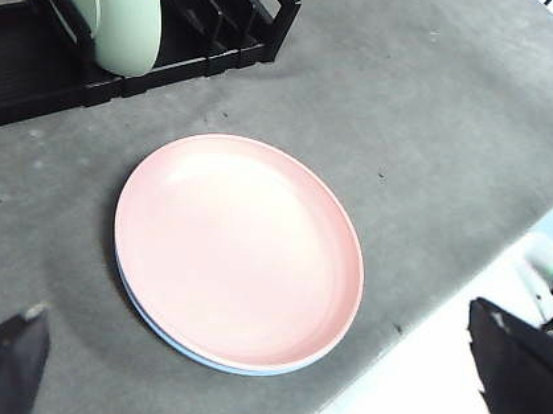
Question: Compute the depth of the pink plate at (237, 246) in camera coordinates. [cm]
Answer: 48.4 centimeters

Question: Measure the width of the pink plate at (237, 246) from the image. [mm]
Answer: 200 millimeters

